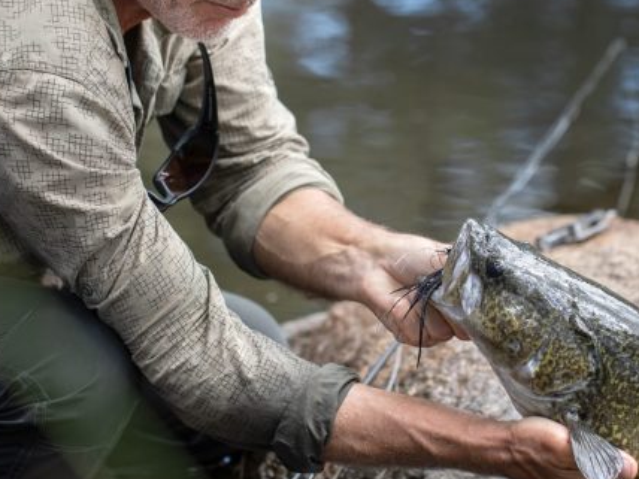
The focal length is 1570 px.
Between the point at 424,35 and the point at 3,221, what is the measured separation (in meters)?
5.73

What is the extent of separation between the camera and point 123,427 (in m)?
3.51

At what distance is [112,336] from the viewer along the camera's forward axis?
3.39m

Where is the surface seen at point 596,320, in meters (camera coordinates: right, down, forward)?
(0.55, 0.16, 3.12)

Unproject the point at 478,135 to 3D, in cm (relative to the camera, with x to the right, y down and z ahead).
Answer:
(74, -48, 725)

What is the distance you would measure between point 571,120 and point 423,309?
433 cm

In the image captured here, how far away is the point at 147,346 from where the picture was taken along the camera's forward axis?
3195 mm

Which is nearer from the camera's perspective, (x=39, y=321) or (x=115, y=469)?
(x=39, y=321)

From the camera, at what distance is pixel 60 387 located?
131 inches

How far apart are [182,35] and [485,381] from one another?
4.25 feet

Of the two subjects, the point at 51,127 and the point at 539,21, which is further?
the point at 539,21

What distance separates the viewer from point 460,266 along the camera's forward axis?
3147mm

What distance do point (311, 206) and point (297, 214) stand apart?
0.13ft

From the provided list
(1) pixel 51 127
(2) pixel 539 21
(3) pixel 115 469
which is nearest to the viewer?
(1) pixel 51 127

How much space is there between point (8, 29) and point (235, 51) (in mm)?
1037

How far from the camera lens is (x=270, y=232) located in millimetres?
3971

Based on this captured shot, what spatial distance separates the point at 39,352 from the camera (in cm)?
333

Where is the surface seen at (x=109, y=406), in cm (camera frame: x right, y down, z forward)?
(-45, 36, 340)

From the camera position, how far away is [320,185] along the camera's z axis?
4053 millimetres

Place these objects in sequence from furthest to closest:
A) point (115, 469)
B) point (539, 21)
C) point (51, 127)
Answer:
point (539, 21)
point (115, 469)
point (51, 127)

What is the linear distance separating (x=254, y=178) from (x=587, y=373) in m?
1.25

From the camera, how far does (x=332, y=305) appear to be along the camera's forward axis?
201 inches

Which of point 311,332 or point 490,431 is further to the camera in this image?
point 311,332
